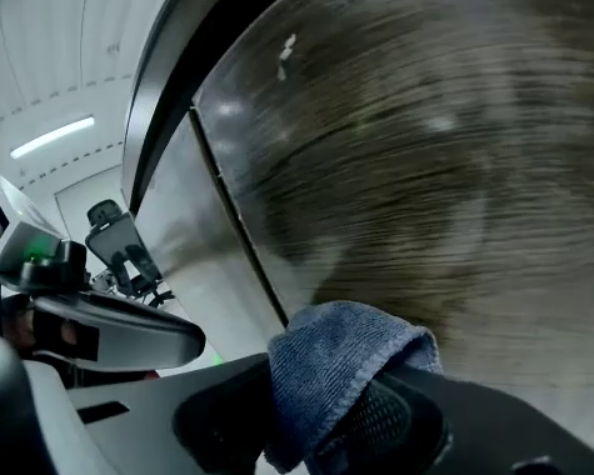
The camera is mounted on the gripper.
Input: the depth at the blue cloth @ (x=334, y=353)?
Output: approximately 6.5 cm
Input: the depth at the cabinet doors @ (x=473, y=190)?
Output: approximately 4.3 cm
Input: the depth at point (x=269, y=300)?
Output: approximately 13.8 cm
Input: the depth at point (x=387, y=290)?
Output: approximately 7.6 cm
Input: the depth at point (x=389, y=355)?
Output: approximately 6.0 cm
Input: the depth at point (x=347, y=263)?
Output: approximately 8.3 cm
